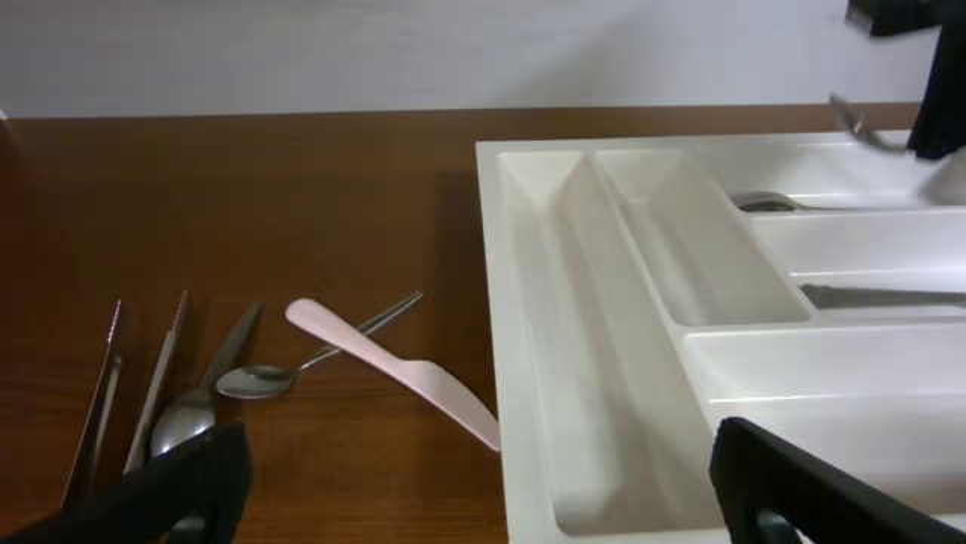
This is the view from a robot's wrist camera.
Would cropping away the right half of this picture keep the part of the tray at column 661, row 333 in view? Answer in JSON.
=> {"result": "no"}
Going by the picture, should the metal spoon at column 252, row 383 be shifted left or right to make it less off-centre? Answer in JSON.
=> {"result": "right"}
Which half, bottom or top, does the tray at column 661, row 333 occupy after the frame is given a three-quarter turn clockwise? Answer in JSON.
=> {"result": "top"}
